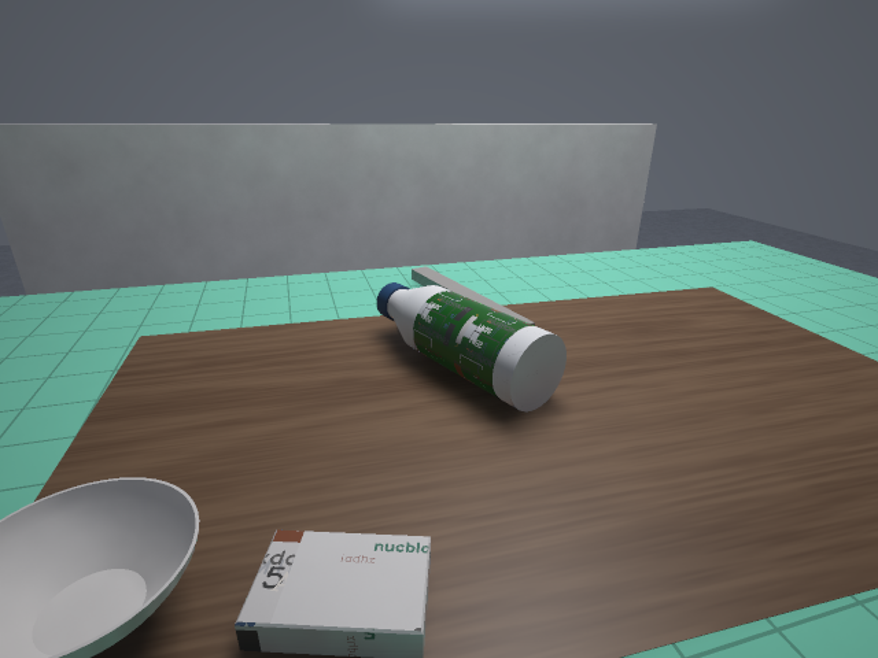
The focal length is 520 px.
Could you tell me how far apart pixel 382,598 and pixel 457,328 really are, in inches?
7.2 in
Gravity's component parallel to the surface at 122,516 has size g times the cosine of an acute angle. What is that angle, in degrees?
40 deg
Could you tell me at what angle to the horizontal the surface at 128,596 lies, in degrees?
0 deg
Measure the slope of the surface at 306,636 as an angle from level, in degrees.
90 deg
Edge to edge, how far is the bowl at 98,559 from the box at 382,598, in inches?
0.9 in
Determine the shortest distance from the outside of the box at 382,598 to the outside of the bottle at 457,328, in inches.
4.4 in
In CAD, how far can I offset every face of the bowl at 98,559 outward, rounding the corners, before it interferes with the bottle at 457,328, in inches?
6.8 in
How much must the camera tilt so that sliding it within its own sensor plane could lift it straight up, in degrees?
24 deg
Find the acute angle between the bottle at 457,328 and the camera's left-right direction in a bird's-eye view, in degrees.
51 deg
